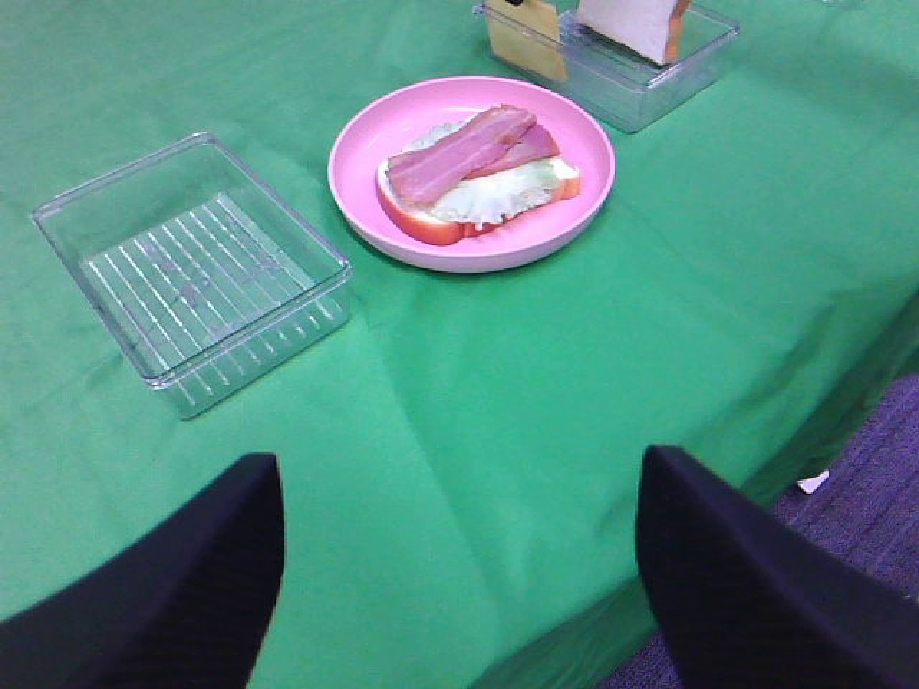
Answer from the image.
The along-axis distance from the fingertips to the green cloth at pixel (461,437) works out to 10.0 inches.
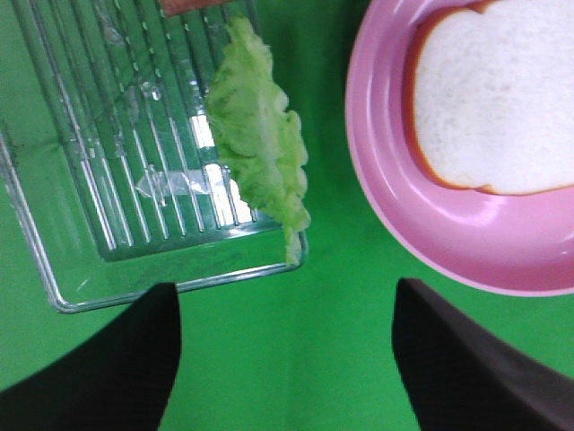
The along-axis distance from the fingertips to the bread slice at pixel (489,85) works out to 5.0 inches.
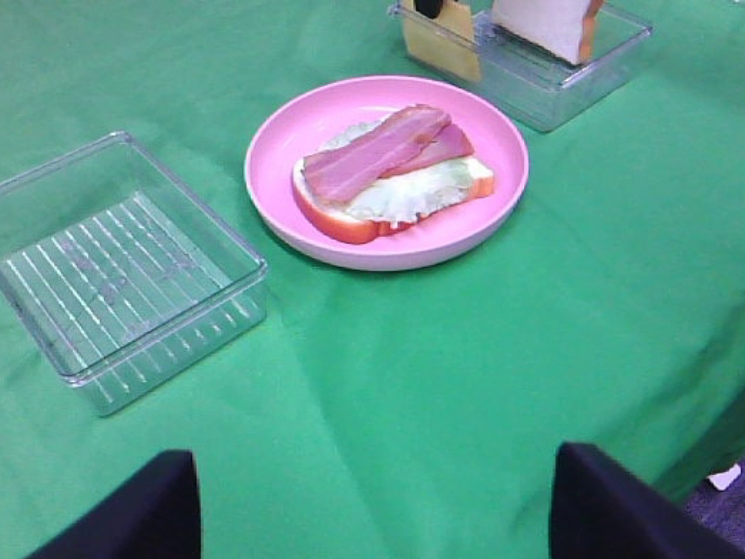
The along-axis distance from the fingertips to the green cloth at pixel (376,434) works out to 10.0 inches.
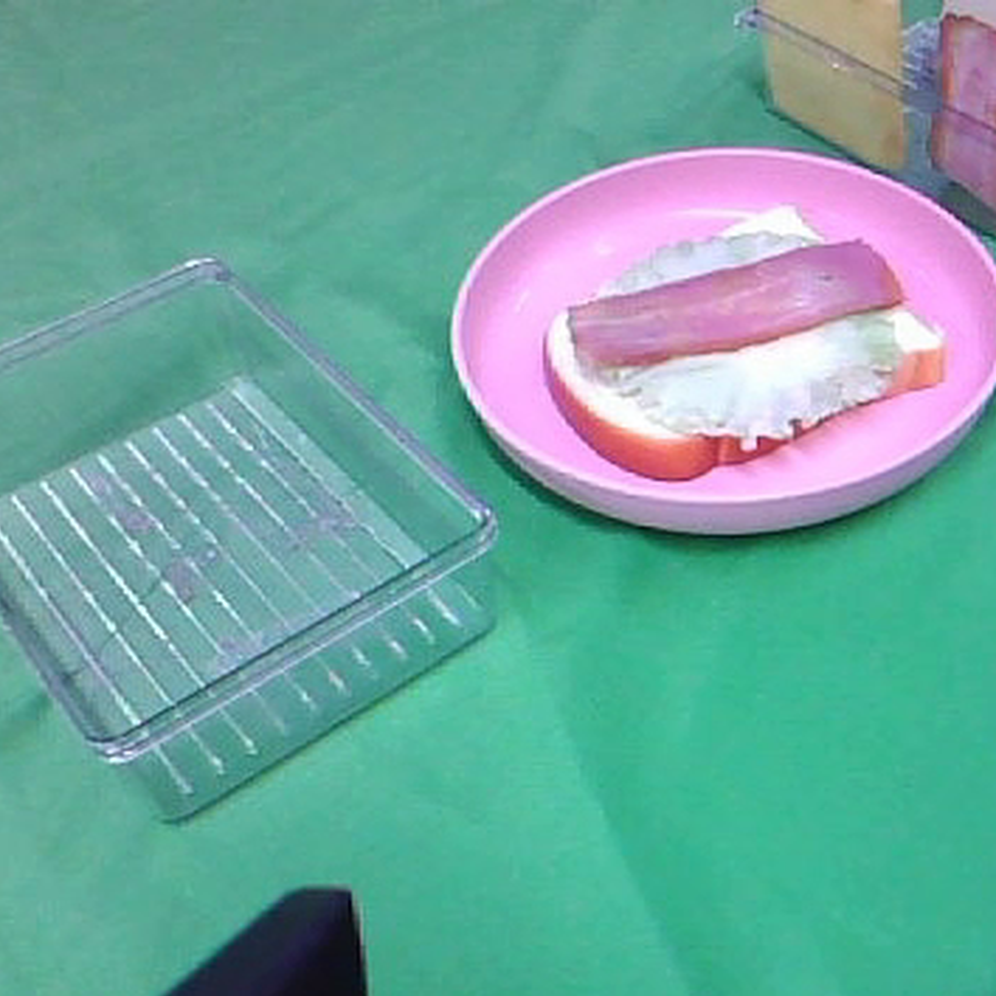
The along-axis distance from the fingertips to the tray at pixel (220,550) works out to 14.5 inches.
